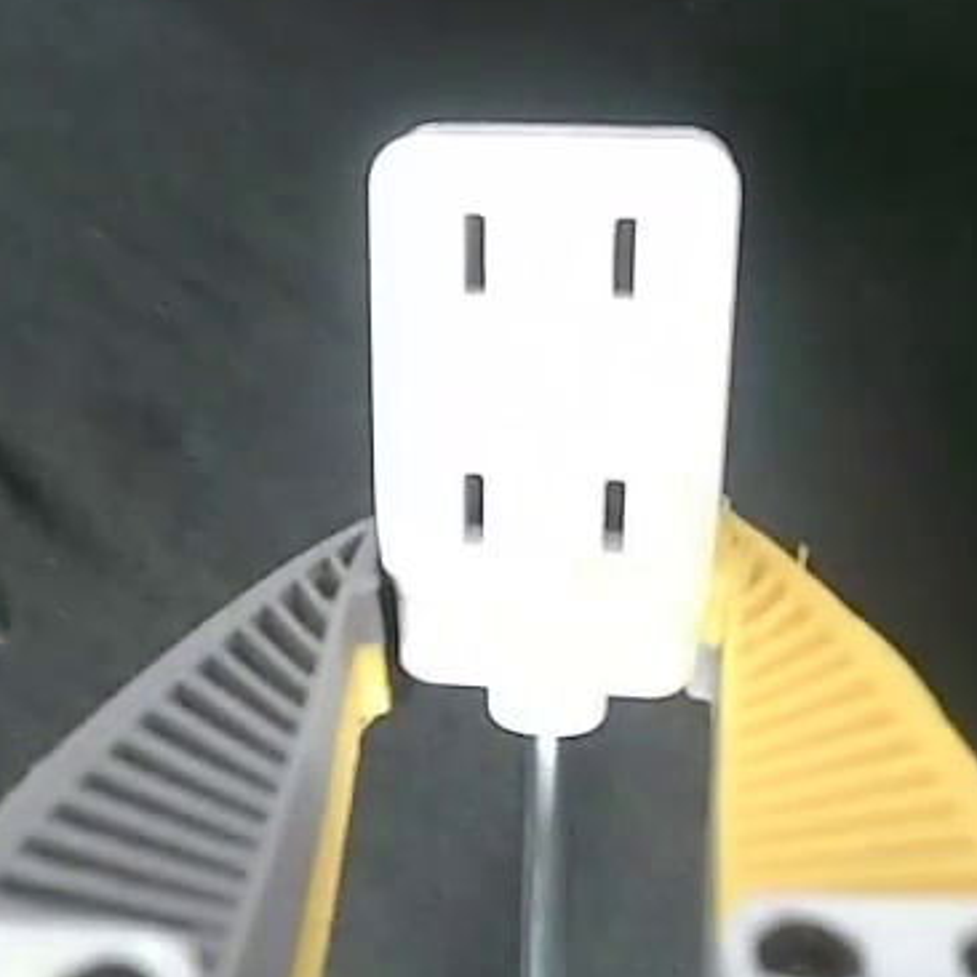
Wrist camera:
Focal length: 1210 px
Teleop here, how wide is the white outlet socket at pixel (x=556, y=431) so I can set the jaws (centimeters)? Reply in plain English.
In reality, the white outlet socket at pixel (x=556, y=431) is 3.3 cm wide.
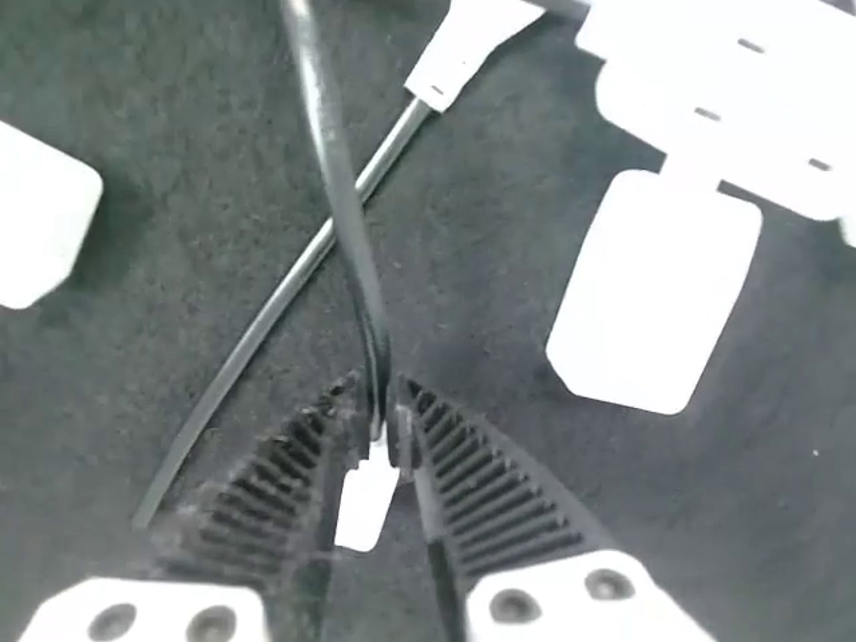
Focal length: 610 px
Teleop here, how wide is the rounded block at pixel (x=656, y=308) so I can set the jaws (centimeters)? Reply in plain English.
In reality, the rounded block at pixel (x=656, y=308) is 4.1 cm wide.
